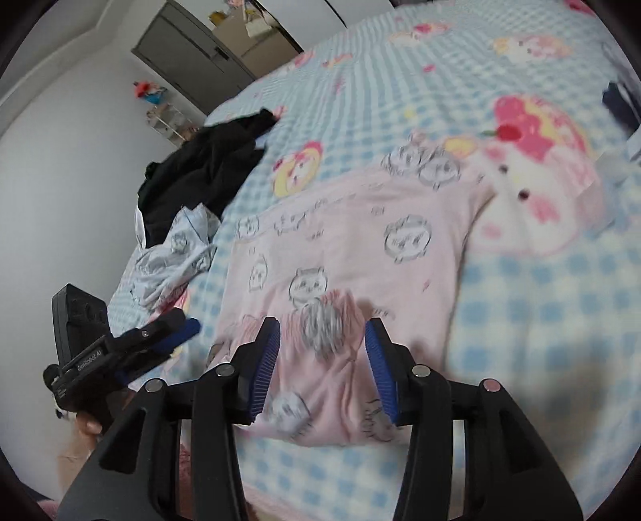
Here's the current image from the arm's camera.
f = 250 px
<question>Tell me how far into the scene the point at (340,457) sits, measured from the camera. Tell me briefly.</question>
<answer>Close to 13.7cm.</answer>
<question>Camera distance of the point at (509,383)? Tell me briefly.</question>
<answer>Depth: 9.2cm.</answer>
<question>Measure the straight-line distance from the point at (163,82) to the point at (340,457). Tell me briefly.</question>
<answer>roughly 343.7cm</answer>
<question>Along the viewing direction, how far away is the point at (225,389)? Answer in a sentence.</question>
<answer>The point at (225,389) sits about 6.9cm away.</answer>
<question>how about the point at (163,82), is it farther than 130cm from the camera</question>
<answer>Yes</answer>
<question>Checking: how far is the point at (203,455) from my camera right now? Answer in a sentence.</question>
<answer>I'd say 4.2cm.</answer>
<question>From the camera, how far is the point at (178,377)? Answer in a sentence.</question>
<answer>It's roughly 26.7cm from the lens.</answer>
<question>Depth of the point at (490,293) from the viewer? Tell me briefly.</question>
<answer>Maybe 12.4cm.</answer>
